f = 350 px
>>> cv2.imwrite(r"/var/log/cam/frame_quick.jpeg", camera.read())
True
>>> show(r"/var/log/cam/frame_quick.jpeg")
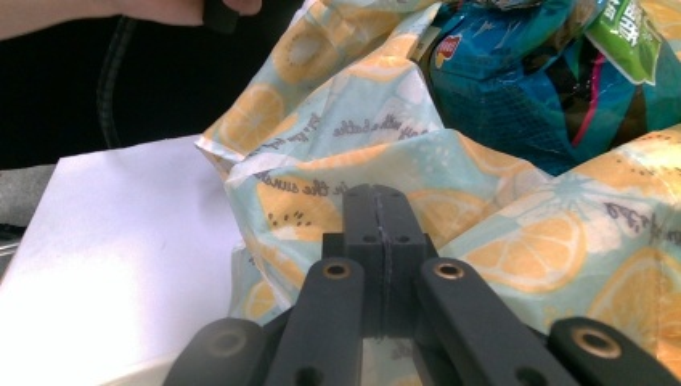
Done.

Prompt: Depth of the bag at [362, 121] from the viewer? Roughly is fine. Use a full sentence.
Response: The distance between the lens and the bag at [362, 121] is 0.14 m.

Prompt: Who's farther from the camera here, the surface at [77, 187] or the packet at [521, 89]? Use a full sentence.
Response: Measured from the camera, the farther of the surface at [77, 187] and the packet at [521, 89] is the surface at [77, 187].

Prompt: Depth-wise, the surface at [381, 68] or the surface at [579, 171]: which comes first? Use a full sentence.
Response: Looking at the surface at [381, 68] and the surface at [579, 171], the camera sits closer to the surface at [579, 171].

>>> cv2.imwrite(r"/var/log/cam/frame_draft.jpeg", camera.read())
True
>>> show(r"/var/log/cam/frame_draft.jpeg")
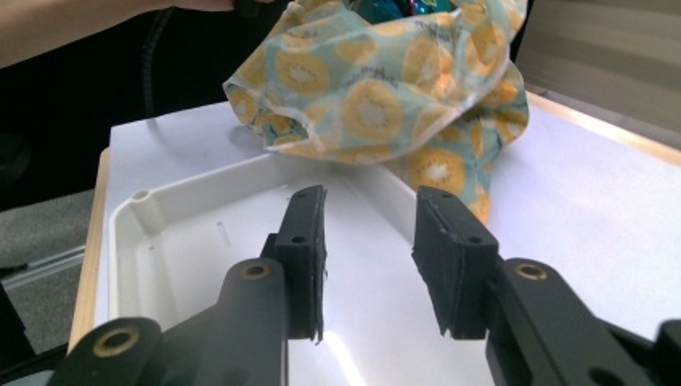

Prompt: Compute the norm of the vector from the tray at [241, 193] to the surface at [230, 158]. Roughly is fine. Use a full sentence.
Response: In the real scene, the tray at [241, 193] and the surface at [230, 158] are separated by 0.08 m, point to point.

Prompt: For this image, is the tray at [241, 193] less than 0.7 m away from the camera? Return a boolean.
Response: True

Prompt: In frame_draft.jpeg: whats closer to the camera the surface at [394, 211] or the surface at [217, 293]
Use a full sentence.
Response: The nearer to the camera, of the surface at [394, 211] and the surface at [217, 293], is the surface at [217, 293].

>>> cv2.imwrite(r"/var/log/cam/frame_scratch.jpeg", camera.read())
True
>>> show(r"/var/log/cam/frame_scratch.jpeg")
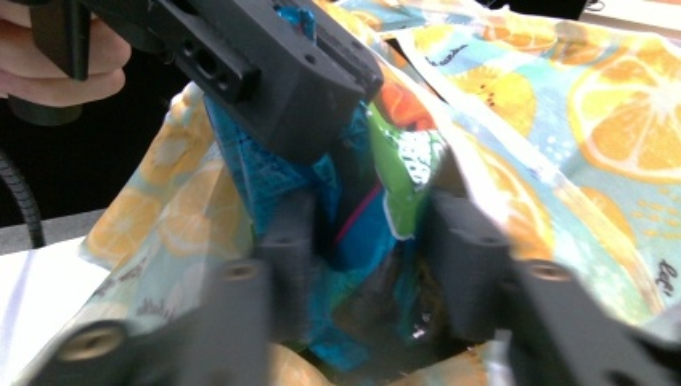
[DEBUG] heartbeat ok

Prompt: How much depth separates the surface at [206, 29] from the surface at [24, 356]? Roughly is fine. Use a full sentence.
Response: With the surface at [206, 29] set to zero depth, the surface at [24, 356] sits at 0.18 m.

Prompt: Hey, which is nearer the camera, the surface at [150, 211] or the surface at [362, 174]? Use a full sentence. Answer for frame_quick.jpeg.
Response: The surface at [150, 211] and the surface at [362, 174] differ in depth, and the closer of them is the surface at [362, 174].

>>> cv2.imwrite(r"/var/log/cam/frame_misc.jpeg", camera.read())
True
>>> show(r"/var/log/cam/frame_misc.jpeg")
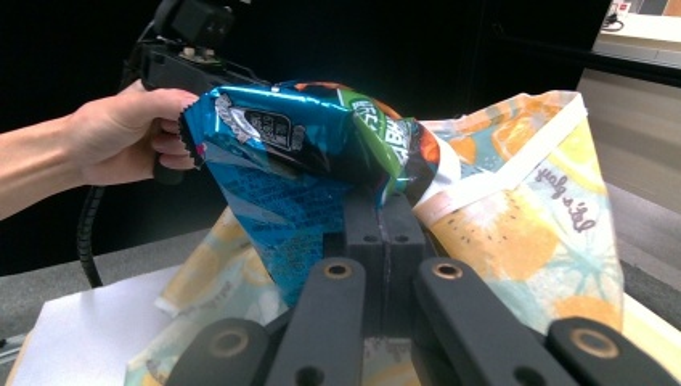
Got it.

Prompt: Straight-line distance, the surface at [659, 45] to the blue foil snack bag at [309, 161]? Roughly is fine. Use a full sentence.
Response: Between the surface at [659, 45] and the blue foil snack bag at [309, 161], the distance is 1.39 m.

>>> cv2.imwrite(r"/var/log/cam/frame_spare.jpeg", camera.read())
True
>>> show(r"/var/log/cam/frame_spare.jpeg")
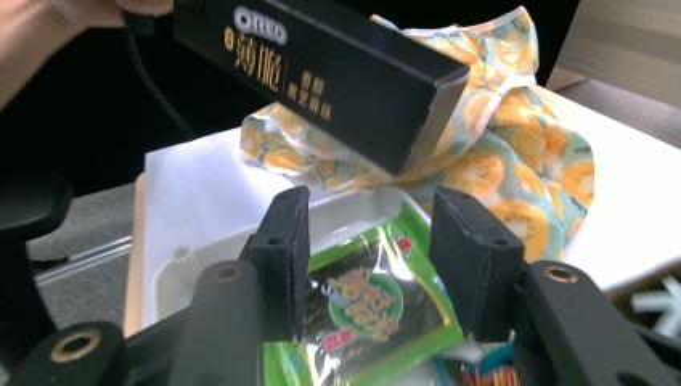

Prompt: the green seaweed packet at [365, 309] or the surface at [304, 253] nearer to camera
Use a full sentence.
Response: Weighing the green seaweed packet at [365, 309] against the surface at [304, 253] for camera distance, the nearer is the surface at [304, 253].

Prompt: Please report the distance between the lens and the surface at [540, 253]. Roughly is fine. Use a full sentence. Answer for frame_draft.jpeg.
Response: The range from the camera to the surface at [540, 253] is 0.26 m.

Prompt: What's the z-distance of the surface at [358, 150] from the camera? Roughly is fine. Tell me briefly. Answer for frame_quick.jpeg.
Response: The depth of the surface at [358, 150] is 0.12 m.

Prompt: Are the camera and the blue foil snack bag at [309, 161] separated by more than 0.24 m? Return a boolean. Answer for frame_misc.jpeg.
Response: False

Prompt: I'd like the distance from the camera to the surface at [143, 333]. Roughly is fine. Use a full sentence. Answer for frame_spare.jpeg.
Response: From the look of it, the surface at [143, 333] is 0.06 m from the camera.

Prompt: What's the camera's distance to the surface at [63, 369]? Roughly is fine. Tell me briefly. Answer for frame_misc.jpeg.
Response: The scene depth at the surface at [63, 369] is 0.30 m.

